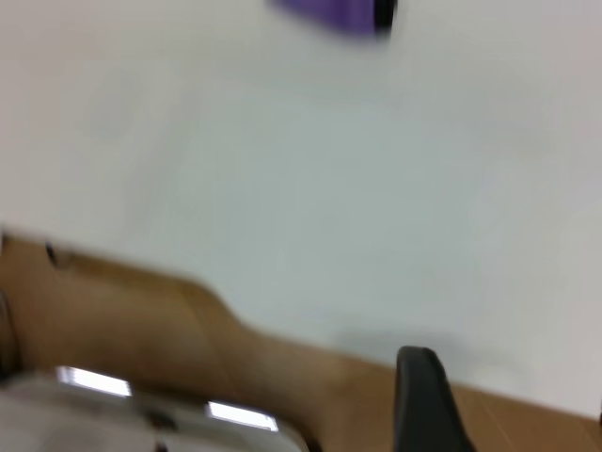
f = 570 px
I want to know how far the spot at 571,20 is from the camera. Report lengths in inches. Depth: 17.9 inches.
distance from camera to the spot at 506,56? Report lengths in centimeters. Depth: 45.3 centimeters.
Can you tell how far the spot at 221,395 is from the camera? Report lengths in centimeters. I'd say 42.5 centimeters.
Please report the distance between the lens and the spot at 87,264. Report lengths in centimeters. Around 44.3 centimeters.
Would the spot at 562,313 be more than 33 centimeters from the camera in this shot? yes
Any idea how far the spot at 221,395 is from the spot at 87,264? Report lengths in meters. Somewhere around 0.143 meters.
